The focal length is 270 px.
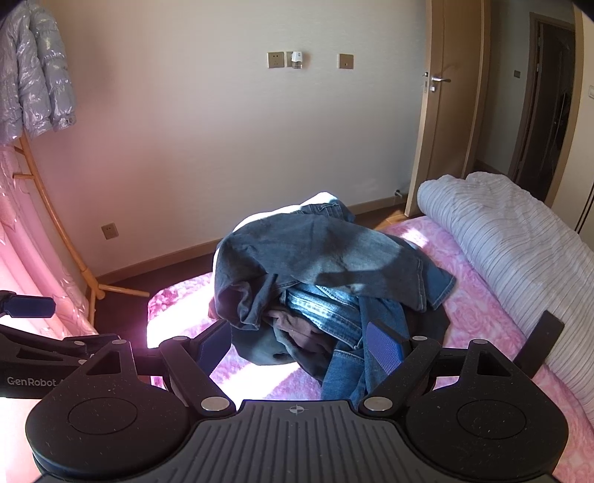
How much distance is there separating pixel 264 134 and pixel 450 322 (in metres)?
1.175

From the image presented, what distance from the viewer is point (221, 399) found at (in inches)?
2.32

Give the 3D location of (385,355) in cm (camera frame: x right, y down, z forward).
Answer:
(3.7, 4.0, 10.3)

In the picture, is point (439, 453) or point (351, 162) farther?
point (351, 162)

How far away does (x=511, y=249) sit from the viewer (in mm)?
595

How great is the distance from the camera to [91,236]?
1.247m

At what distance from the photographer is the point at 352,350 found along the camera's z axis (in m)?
0.482

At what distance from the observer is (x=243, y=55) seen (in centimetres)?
101.5

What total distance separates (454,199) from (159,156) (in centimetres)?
124.9

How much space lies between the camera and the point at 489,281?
0.639m

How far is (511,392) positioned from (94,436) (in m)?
0.100

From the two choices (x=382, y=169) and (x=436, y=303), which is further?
(x=382, y=169)

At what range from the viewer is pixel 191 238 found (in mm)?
1516

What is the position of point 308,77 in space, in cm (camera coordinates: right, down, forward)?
(7.8, -88.5, 117.9)

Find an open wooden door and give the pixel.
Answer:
[446, 112]

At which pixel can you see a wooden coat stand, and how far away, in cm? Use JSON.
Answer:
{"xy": [63, 238], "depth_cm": 99.8}

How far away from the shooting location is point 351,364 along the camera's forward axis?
0.461 metres

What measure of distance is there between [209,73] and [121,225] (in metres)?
0.892

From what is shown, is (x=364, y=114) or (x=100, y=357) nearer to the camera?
(x=100, y=357)

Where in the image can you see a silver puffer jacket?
(33,78)
